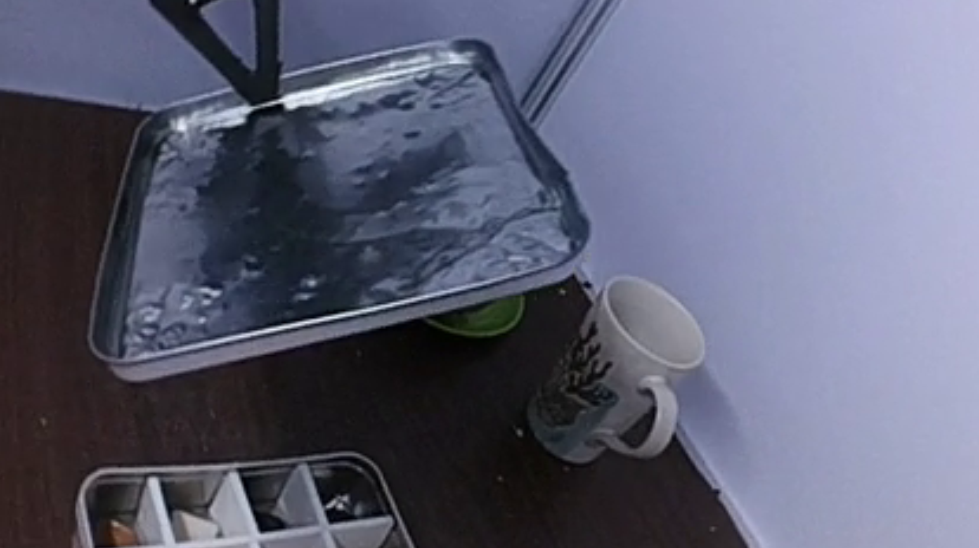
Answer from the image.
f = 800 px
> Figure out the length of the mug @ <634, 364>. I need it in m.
Around 0.155 m
